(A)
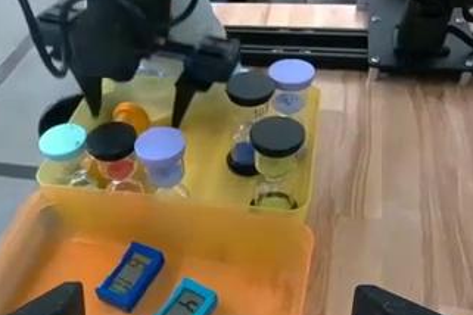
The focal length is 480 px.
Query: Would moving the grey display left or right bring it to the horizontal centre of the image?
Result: Right
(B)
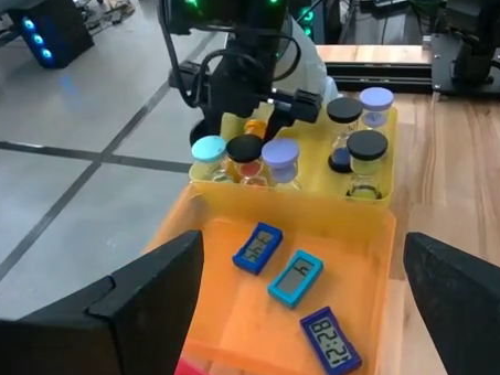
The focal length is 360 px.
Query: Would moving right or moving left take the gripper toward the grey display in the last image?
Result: Right
